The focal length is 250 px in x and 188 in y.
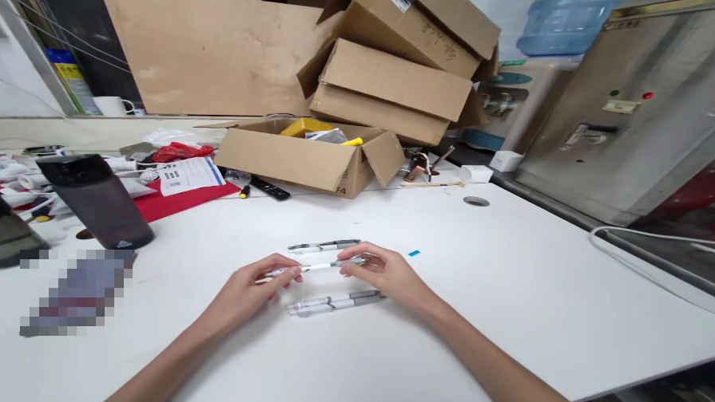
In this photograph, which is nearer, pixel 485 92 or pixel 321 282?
pixel 321 282

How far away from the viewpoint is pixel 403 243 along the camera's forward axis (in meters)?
0.523

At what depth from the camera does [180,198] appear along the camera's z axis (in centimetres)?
62.5

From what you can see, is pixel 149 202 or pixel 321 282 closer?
pixel 321 282

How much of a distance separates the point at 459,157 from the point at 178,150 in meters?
1.062

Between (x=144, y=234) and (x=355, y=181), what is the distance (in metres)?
0.470

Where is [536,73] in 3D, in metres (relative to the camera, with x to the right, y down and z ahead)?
(0.590, -0.559, 0.828)

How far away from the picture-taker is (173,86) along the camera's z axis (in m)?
0.908

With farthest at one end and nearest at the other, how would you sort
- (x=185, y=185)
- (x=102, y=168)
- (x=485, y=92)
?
1. (x=485, y=92)
2. (x=185, y=185)
3. (x=102, y=168)

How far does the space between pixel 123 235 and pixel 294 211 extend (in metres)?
0.318

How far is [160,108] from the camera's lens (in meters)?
0.954

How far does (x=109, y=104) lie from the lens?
912 mm

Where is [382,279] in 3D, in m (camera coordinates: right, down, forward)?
(0.032, 0.134, 0.330)

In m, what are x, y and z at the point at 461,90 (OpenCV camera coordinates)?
(0.319, -0.452, 0.770)

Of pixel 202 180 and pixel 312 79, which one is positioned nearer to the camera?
pixel 202 180

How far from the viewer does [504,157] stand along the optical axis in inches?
33.48

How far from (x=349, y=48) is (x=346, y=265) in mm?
781

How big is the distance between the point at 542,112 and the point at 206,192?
43.36 inches

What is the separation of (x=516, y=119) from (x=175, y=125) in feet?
4.318

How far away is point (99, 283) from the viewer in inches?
15.31

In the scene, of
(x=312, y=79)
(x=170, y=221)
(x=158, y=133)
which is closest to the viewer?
(x=170, y=221)

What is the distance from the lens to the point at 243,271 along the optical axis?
328 millimetres

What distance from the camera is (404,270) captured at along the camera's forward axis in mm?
341
